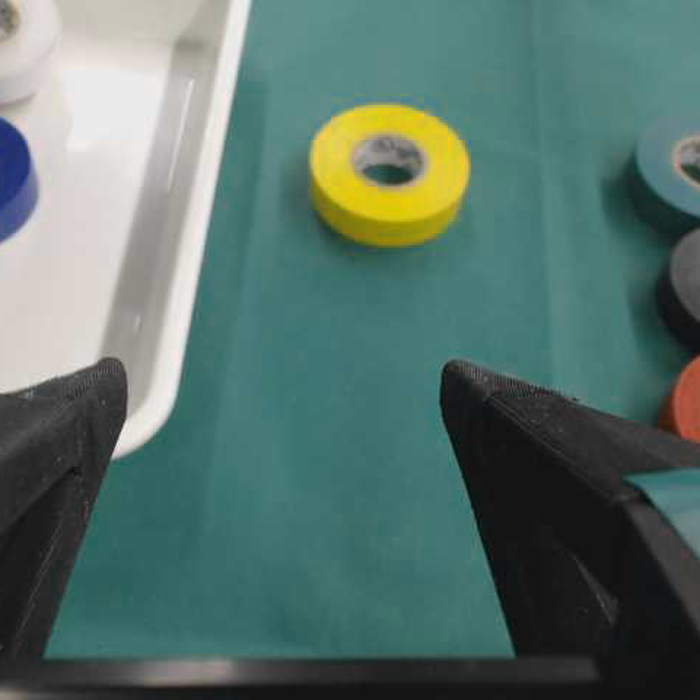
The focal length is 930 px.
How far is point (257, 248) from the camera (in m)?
0.43
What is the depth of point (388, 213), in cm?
42.0
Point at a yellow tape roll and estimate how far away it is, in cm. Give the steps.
Pixel: (390, 166)
Edges: (311, 175), (468, 175)
Apparent span = 468 - 311 = 157 px
True span ≈ 7.4 cm
Distance from the camera = focal length * true span / apparent span = 930 * 7.4 / 157 = 43.8 cm
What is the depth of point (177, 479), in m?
0.37
